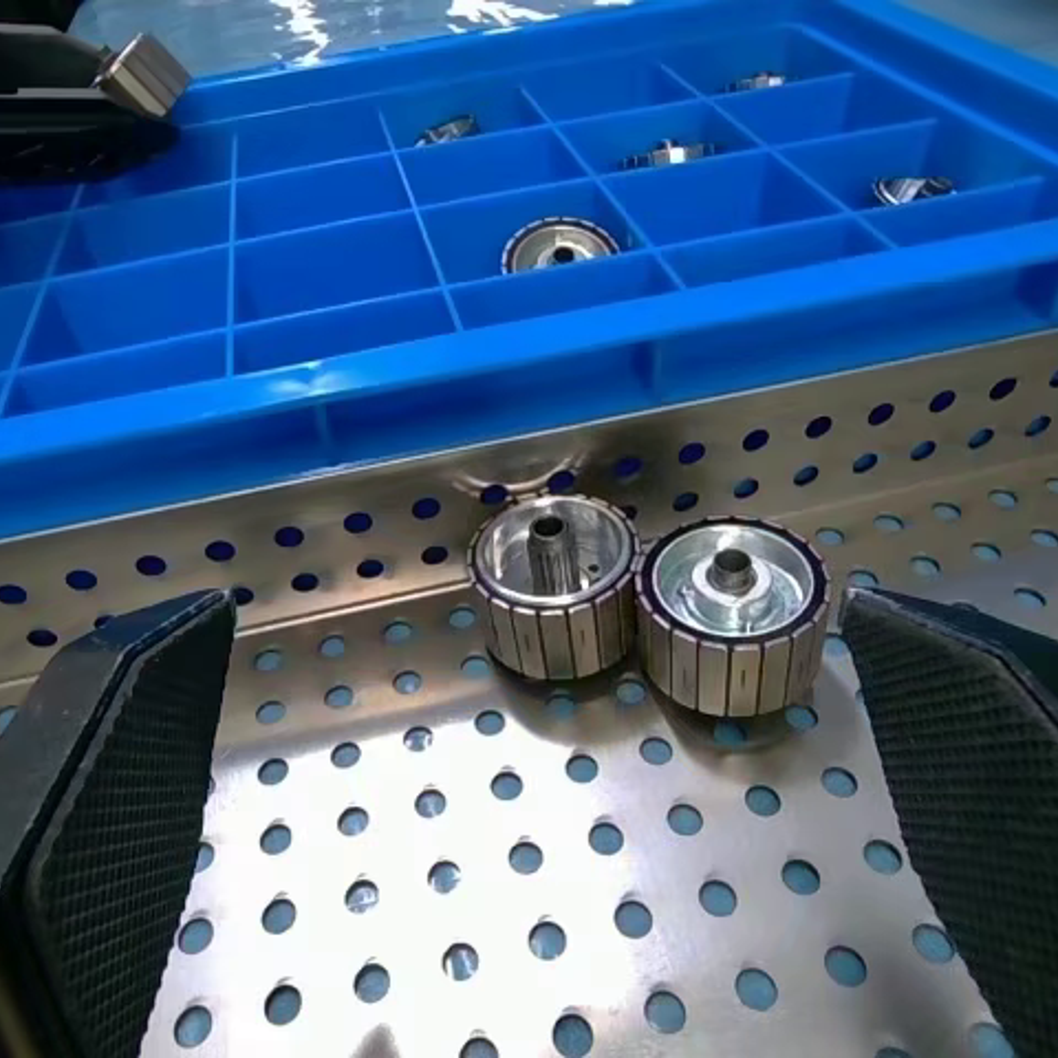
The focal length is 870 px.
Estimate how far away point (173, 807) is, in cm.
8.0
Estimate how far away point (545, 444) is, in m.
0.184
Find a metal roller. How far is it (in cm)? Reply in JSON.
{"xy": [730, 589], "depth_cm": 16.3}
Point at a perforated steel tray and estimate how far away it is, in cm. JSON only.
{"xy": [466, 860], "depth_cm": 15.8}
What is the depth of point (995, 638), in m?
0.077
